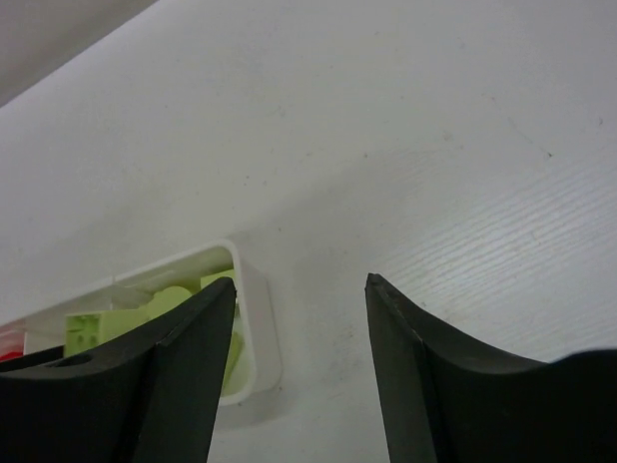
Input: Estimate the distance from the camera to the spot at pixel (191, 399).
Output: It's 0.097 meters away.
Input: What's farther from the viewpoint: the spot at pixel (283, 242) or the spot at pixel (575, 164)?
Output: I think the spot at pixel (283, 242).
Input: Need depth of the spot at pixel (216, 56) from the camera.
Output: About 0.400 meters from the camera.
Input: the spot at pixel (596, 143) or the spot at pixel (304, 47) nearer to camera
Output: The spot at pixel (596, 143), by the look of it.
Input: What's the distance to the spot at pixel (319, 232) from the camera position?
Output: 0.297 meters or so.
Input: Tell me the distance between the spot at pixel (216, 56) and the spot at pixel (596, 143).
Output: I get 0.340 meters.
